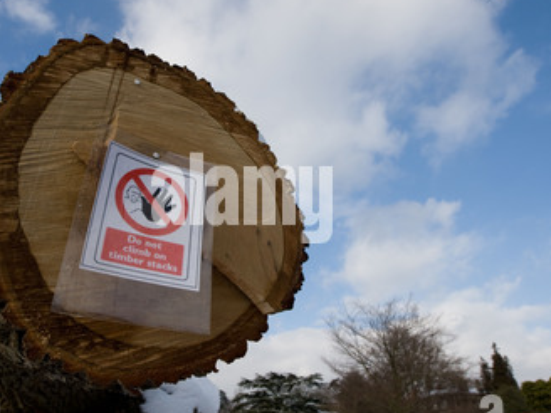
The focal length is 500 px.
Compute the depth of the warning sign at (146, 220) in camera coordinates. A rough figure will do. I'd say 1.03 m.
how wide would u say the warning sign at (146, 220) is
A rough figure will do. 0.25 m
